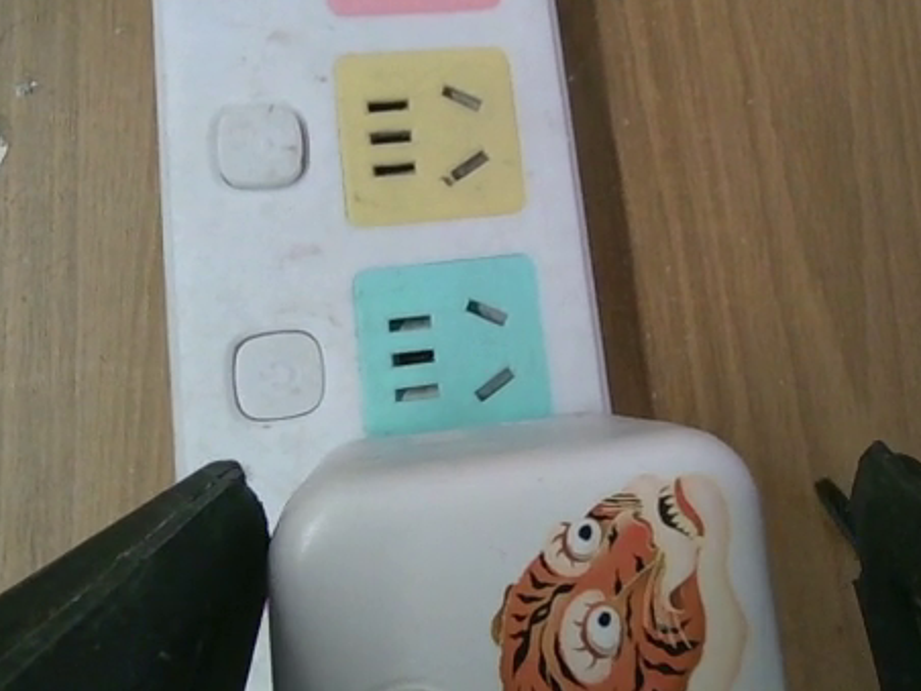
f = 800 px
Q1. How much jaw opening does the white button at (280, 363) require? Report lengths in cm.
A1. 1.5 cm

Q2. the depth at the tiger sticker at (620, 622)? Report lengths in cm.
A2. 8.6 cm

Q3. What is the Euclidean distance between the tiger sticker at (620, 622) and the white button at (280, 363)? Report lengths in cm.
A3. 8.0 cm

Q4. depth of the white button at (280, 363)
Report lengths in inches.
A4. 5.5 in

